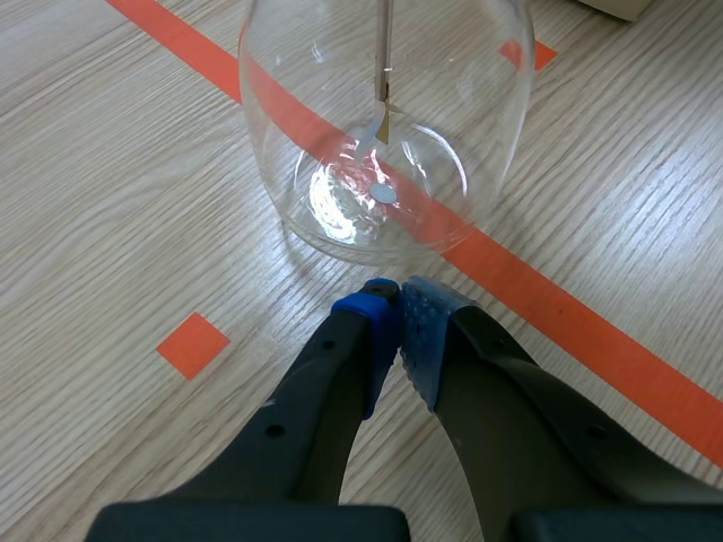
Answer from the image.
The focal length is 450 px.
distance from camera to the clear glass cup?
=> 185 millimeters.
